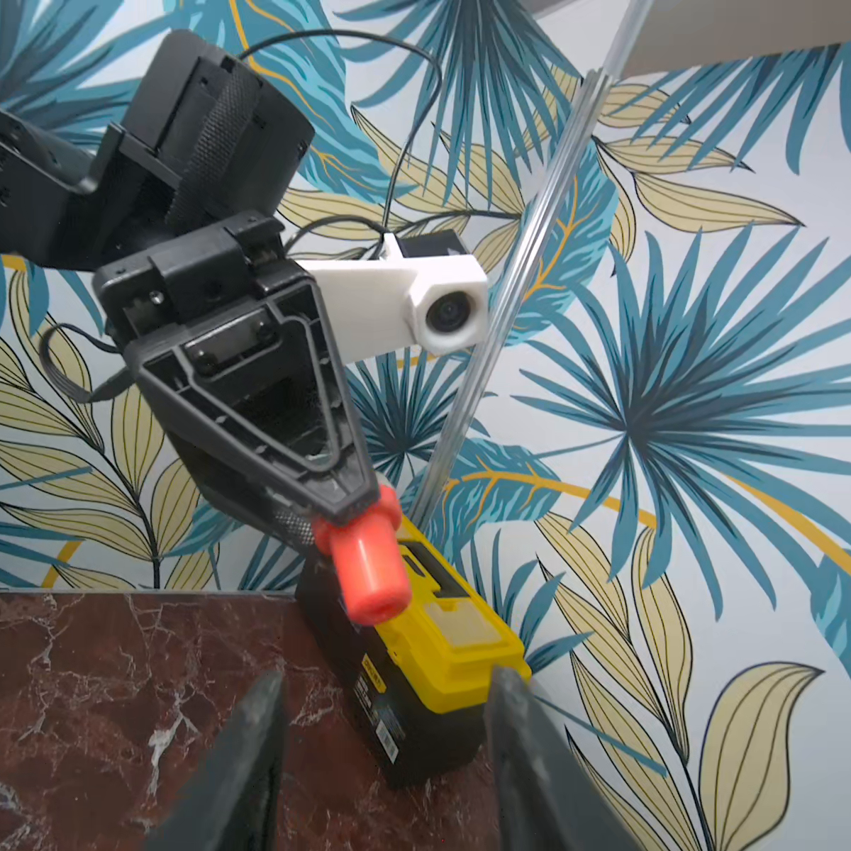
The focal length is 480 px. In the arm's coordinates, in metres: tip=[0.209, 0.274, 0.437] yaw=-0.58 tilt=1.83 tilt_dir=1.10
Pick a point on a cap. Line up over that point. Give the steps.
Cap: at (374, 590)
Going straight down, the gripper lands: below the picture
Gap right in the picture ≈ -0.004 m
Gap up in the picture ≈ 0.030 m
Picture right, in the arm's axes = (cos(yaw), sin(yaw)) = (cos(-0.58), sin(-0.58)) = (0.836, -0.548)
Picture up, in the arm's axes = (-sin(yaw), cos(yaw)) = (0.548, 0.836)
Move = gap right × picture right + gap up × picture up = -0.004 × (0.836, -0.548) + 0.030 × (0.548, 0.836) = (0.013, 0.027) m
New position = tip + move = (0.209, 0.274) + (0.013, 0.027) = (0.222, 0.301) m
Distance to move = √(0.013² + 0.027²) = 0.030 m
Lined up before moving (within 0.02 m)? 0.030 ≥ 0.02, so no
